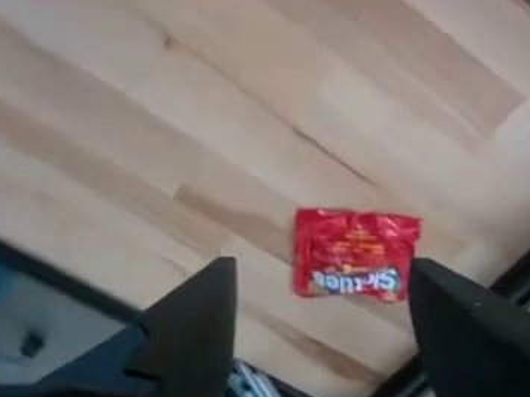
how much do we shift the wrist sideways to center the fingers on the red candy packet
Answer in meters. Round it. right: 0.03
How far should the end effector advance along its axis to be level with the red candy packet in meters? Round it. 0.20
